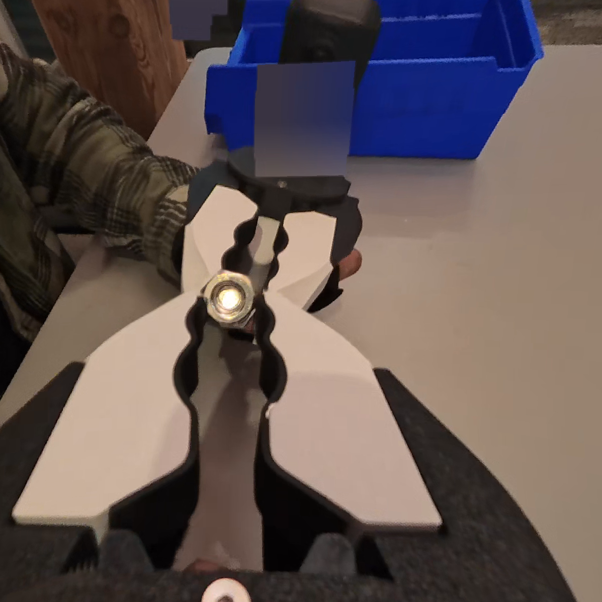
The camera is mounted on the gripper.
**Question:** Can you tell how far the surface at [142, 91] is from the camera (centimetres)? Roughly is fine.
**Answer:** About 70cm

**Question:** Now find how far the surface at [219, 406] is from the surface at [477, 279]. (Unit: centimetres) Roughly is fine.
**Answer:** About 24cm

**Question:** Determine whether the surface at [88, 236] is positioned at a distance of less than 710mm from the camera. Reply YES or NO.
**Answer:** YES

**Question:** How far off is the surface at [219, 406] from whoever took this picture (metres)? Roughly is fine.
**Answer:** About 0.30m

